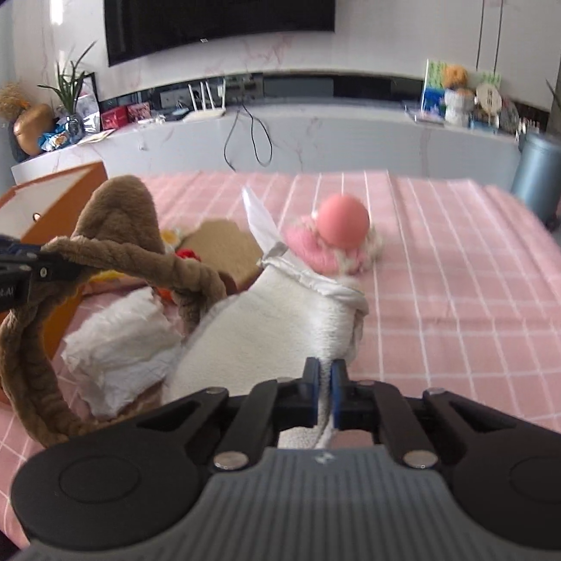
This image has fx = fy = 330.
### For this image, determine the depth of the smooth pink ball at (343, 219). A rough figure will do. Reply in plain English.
297 mm, roughly.

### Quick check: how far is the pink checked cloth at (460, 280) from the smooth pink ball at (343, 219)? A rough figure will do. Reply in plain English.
I'd say 149 mm.

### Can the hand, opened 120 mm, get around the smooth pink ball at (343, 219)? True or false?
true

